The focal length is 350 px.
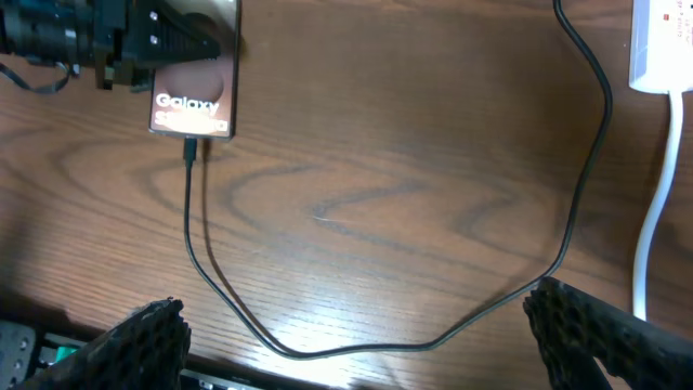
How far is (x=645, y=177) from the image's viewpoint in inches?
12.42

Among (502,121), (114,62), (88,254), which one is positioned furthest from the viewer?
(88,254)

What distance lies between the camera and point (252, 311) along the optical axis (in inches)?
13.41

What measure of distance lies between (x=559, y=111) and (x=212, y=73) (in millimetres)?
348

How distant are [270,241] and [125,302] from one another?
6.52 inches

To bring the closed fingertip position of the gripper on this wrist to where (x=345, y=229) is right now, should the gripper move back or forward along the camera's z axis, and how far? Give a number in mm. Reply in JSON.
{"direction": "forward", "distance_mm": 247}

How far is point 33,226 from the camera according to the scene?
15.13 inches

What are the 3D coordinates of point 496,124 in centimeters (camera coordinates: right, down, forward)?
(14.9, -6.7, 33.9)

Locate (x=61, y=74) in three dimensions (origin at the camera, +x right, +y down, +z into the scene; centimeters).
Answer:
(-33.1, -14.0, 40.8)

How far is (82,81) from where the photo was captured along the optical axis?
40.3 centimetres

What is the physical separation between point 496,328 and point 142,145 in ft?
1.320

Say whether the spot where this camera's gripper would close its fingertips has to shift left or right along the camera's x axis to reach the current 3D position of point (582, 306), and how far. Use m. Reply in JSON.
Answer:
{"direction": "right", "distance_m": 0.051}

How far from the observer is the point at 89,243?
373 mm

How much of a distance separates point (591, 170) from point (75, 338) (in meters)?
0.523

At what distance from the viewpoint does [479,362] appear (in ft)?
1.015

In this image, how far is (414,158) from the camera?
1.128 ft

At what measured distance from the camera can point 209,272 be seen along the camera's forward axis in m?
0.352

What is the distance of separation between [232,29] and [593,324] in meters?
0.405

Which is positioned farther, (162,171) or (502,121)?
(162,171)

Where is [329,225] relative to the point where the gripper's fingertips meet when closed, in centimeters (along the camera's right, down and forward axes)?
(-1.3, -0.3, 24.9)

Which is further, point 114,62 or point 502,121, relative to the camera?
point 502,121

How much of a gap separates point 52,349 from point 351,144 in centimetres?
35.6

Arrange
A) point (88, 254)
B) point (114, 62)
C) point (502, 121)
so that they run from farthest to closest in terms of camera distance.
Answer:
point (88, 254) > point (502, 121) > point (114, 62)

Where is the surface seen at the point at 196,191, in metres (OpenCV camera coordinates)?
(-0.153, -0.002, 0.366)

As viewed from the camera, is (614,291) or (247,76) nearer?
(614,291)

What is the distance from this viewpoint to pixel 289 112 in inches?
14.44

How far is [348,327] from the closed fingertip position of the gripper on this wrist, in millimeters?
250
